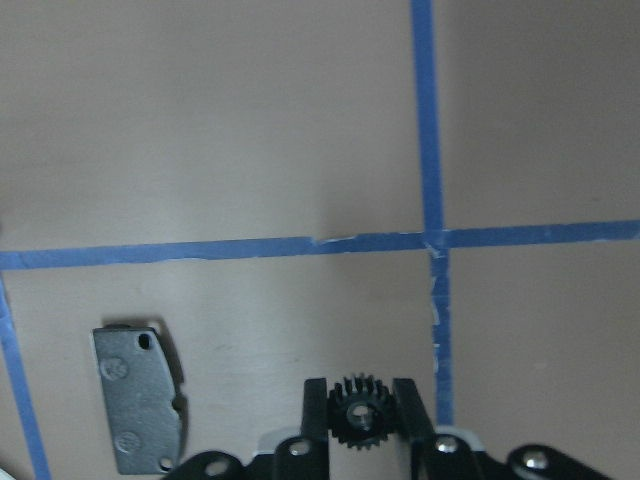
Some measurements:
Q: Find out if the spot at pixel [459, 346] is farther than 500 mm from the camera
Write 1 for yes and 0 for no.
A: 0
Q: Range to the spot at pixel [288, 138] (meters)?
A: Approx. 0.229 m
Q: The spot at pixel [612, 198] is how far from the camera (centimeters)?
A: Approx. 22.9 cm
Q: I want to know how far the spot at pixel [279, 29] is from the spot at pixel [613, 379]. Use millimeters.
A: Approx. 251 mm
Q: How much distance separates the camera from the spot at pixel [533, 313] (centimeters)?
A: Approx. 24.4 cm
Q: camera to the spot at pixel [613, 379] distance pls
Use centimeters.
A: Approx. 25.0 cm
